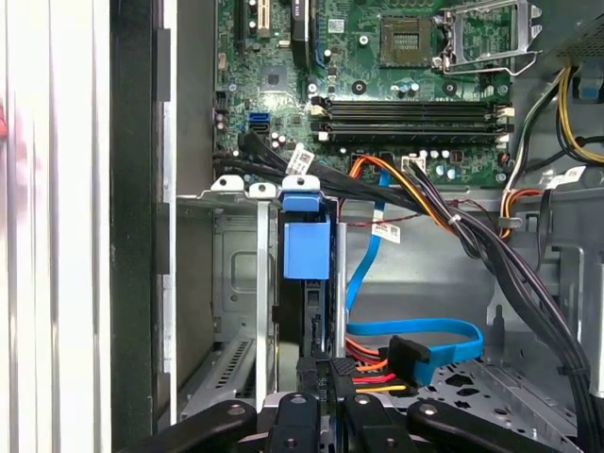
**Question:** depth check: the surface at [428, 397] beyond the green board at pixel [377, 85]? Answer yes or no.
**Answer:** no

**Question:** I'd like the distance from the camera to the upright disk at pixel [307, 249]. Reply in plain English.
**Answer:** Measured from the camera, the upright disk at pixel [307, 249] is 17.5cm away.

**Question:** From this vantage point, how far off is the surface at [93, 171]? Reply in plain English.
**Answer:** Relative to the camera, the surface at [93, 171] sits at a depth of 34.2cm.

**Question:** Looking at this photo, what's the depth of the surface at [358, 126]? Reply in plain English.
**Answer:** The surface at [358, 126] appears at a camera distance of 30.6cm.

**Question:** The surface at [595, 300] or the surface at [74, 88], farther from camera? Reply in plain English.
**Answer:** Looking at the surface at [595, 300] and the surface at [74, 88], the one further back is the surface at [74, 88].

